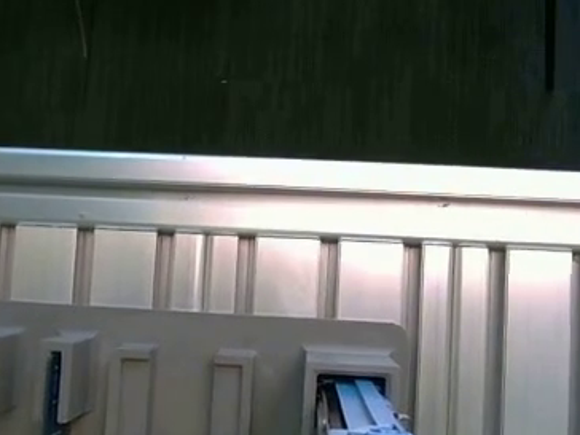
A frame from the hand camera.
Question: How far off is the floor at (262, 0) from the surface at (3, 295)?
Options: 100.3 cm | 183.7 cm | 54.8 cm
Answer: 100.3 cm

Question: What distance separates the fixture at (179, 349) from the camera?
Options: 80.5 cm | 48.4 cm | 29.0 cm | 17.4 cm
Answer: 29.0 cm

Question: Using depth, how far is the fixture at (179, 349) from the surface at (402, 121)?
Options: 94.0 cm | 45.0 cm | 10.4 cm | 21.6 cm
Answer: 94.0 cm

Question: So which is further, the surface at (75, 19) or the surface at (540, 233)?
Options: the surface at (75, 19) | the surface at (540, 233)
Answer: the surface at (75, 19)

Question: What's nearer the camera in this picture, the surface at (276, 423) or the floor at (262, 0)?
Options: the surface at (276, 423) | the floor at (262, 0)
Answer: the surface at (276, 423)

